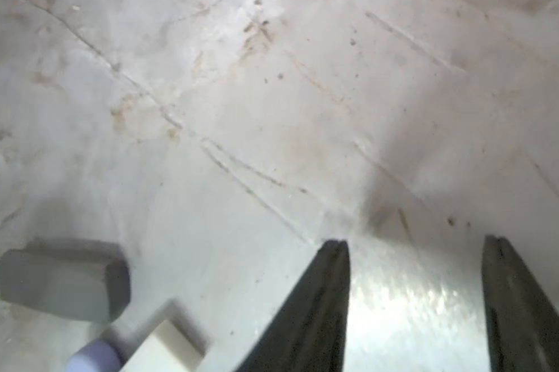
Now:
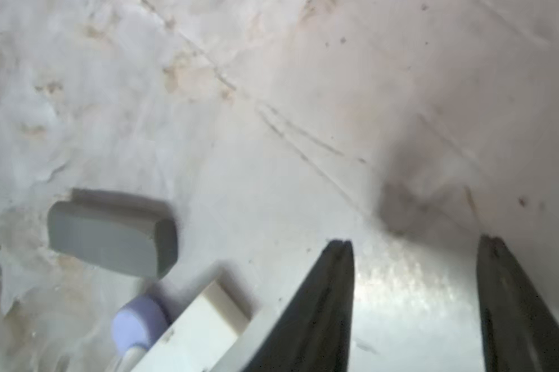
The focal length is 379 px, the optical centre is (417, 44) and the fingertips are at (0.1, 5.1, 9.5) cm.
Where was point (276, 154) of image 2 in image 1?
[223, 189]
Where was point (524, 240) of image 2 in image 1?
[457, 257]
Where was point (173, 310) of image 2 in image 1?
[126, 353]
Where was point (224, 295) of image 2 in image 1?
[177, 333]
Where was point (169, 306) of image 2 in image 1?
[123, 349]
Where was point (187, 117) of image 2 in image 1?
[136, 158]
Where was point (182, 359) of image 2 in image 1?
out of view
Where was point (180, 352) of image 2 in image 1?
out of view
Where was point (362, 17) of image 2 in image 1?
[297, 53]
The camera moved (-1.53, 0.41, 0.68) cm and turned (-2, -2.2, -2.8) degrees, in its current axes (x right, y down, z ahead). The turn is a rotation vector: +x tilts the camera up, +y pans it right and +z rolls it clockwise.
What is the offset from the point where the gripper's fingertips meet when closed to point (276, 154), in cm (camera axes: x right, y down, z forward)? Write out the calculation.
Same point in image 1: (223, 189)
Lens distortion: small
With the camera's turn undone = (223, 189) rotated by (2, 2.2, 2.8) degrees = (237, 163)
Parallax in x = 237 - 276 = -39 px
Pixels from centre = 237 - 417 = -180 px
Depth = (focal length · move right - pixels from centre · move ahead) / parallax = (379 · (-1.53) - (-180) · 0.68) / (-39) = (-579.87 - (-122.4)) / (-39) = -457.47 / (-39) = 11.7 cm
Right of the camera ≈ -4.3 cm
Down from the camera ≈ 3.2 cm
From the fingertips = (right, down, depth) - fingertips = (-4.3, 3.2, 11.7) - (0.1, 5.1, 9.5) = (-4.4, -1.9, 2.2) cm
Is that point where the fingertips would close? no
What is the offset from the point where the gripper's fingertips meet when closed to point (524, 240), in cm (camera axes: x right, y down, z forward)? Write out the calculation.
Same point in image 1: (457, 257)
Lens distortion: small
With the camera's turn undone = (457, 257) rotated by (2, 2.2, 2.8) degrees = (461, 243)
Parallax in x = 461 - 524 = -63 px
Pixels from centre = 461 - 417 = 44 px
Depth = (focal length · move right - pixels from centre · move ahead) / parallax = (379 · (-1.53) - 44 · 0.68) / (-63) = (-579.87 - 29.92) / (-63) = -609.79 / (-63) = 9.7 cm
Right of the camera ≈ 2.8 cm
Down from the camera ≈ 4.7 cm
From the fingertips = (right, down, depth) - fingertips = (2.8, 4.7, 9.7) - (0.1, 5.1, 9.5) = (2.7, -0.4, 0.2) cm
Is that point where the fingertips would close? maybe
